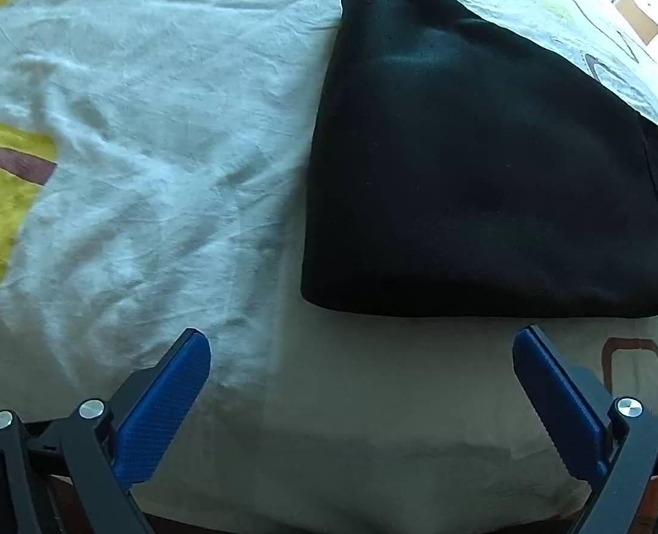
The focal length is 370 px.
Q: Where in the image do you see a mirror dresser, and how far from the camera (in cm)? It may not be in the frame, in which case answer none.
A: none
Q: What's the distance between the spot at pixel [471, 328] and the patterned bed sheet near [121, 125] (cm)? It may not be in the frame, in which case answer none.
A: 19.2 cm
